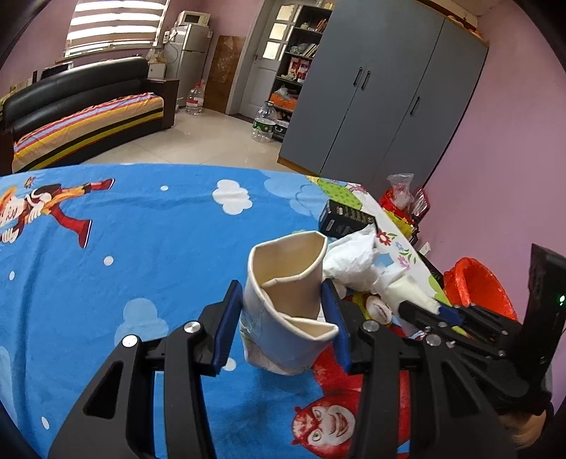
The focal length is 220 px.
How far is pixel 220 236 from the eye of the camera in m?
0.257

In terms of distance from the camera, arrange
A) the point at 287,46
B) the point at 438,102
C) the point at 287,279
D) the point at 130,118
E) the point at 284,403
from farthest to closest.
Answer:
the point at 287,46
the point at 130,118
the point at 438,102
the point at 284,403
the point at 287,279

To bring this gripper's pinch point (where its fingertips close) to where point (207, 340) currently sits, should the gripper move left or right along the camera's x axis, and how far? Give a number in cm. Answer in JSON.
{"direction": "left", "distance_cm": 2.8}

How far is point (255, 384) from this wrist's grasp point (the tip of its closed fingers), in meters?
0.095

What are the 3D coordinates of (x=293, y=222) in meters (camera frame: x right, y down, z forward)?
(0.017, -0.014, 0.317)

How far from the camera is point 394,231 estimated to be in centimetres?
39.2

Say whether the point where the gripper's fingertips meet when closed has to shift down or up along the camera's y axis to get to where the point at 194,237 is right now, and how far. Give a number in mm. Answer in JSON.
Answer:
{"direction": "up", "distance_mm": 29}

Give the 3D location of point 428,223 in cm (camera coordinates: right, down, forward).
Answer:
(91.7, -5.4, 113.2)

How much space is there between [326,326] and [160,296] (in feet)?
0.542

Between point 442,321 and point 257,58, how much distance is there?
336.2 centimetres

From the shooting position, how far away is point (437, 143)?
4.005ft

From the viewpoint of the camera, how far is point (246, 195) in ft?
1.093

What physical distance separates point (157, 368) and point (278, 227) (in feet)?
0.822

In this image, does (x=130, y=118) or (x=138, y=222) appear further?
(x=130, y=118)

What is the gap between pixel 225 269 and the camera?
22.5 centimetres

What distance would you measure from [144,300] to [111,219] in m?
0.130

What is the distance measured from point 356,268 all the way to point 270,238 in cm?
12.3

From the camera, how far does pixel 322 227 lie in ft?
1.022

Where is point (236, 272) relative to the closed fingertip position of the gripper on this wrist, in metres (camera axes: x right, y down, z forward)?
(-0.048, 0.009, 0.096)

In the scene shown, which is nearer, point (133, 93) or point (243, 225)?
point (243, 225)

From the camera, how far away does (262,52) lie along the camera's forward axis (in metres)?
2.240

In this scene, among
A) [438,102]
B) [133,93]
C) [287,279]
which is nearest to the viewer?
[287,279]

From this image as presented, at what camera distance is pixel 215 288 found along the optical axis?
20.5 cm

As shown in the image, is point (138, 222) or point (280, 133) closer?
point (138, 222)

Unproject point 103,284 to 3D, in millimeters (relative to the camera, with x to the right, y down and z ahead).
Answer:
(-178, 53, 159)

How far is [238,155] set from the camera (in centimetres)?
182.3

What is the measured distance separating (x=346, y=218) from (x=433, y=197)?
1.327 m
